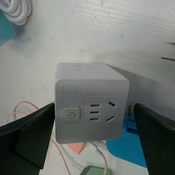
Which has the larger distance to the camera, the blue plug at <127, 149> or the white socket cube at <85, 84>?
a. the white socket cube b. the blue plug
b
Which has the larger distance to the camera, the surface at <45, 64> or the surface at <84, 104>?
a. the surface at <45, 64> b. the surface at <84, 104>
a
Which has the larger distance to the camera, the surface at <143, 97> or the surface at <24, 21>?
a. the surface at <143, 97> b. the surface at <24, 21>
b
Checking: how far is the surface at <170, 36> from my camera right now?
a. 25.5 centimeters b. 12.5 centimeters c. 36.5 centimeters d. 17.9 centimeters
b
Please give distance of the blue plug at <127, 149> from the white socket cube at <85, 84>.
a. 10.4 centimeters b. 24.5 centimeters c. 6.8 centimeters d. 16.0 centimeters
a
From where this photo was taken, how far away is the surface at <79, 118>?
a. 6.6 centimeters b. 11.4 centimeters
b
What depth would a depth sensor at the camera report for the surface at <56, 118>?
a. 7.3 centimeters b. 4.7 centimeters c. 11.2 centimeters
c
